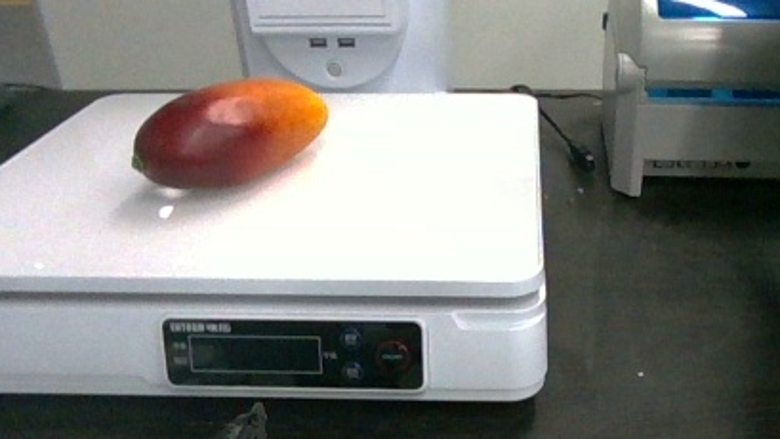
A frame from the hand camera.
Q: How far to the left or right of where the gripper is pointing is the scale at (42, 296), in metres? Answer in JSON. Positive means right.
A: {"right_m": -0.242}
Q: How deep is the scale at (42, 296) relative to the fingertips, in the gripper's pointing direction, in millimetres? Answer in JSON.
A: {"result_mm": 244}
